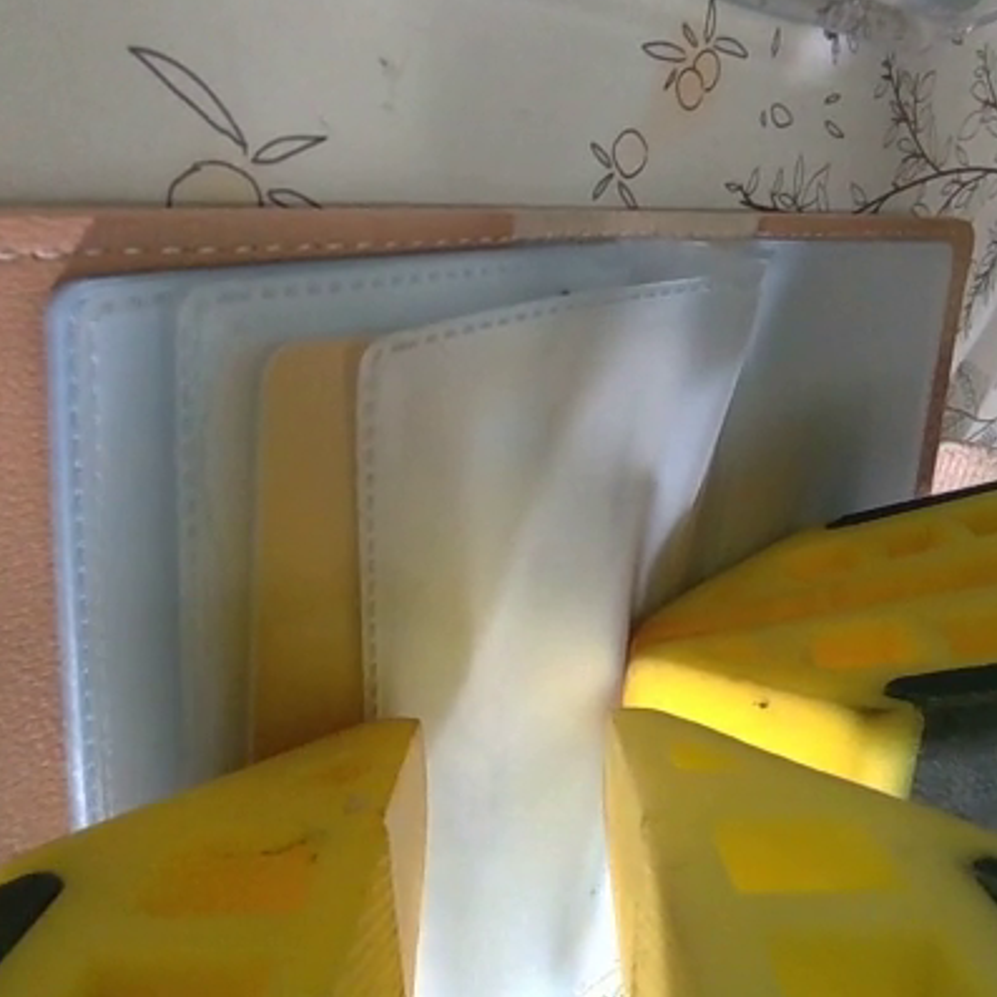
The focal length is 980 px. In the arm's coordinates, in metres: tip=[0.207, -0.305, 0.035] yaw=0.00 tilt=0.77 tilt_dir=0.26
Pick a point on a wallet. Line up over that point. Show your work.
Wallet: pixel (169, 440)
Spot straight below the gripper: (442, 713)
Error right in the image: about -0.025 m
Error up in the image: about 0.036 m
Image right, in the arm's axes = (cos(yaw), sin(yaw)) = (cos(0.00), sin(0.00)) = (1.000, 0.000)
Image up, in the arm's axes = (-sin(yaw), cos(yaw)) = (0.000, 1.000)
Move = error right * image right + error up * image up = -0.025 * (1.000, 0.000) + 0.036 * (0.000, 1.000) = (-0.025, 0.036) m
Target = tip + move = (0.207, -0.305) + (-0.025, 0.036) = (0.182, -0.269) m
Length of the move = sqrt((-0.025)^2 + 0.036^2) = 0.044 m
Already lined up (within 0.02 m)? 0.044 >= 0.02, so no
